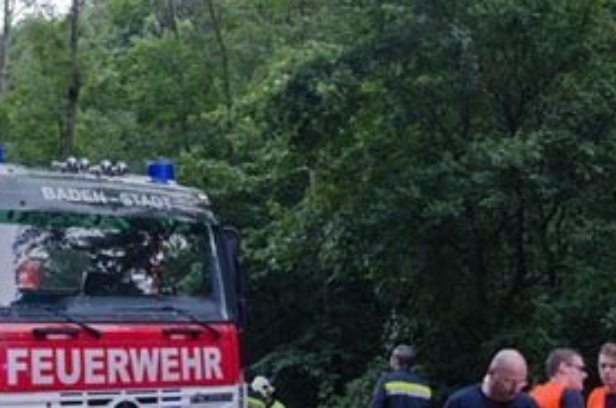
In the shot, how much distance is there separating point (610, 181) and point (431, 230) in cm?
194

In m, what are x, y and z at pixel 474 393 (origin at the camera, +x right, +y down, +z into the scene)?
(0.89, 1.03, 6.16)

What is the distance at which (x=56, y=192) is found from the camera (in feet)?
24.6

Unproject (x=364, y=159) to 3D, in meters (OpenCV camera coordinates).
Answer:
(0.63, -0.51, 12.95)

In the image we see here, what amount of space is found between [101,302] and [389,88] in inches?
239

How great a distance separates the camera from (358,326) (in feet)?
55.9

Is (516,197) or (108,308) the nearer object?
(108,308)

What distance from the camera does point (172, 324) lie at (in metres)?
7.65

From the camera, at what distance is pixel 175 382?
297 inches

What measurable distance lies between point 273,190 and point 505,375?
1070 centimetres

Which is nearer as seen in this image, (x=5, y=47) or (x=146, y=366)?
(x=146, y=366)

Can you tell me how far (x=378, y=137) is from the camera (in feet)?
42.0

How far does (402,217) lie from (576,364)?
559 cm

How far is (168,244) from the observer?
8.07 metres

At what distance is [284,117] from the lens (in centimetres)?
1303

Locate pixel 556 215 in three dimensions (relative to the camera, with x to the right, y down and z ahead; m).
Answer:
(2.75, 0.13, 12.98)

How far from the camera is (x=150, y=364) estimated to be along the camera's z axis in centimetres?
737

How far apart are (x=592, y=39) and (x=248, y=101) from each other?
386 cm

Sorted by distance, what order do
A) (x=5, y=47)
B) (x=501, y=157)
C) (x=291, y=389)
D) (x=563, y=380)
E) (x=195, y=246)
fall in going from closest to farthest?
(x=563, y=380) < (x=195, y=246) < (x=501, y=157) < (x=291, y=389) < (x=5, y=47)

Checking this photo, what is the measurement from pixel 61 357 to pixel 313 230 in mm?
7324

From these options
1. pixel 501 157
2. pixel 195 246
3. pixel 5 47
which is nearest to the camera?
pixel 195 246

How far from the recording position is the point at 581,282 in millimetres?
11884

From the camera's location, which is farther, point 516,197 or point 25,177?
point 516,197
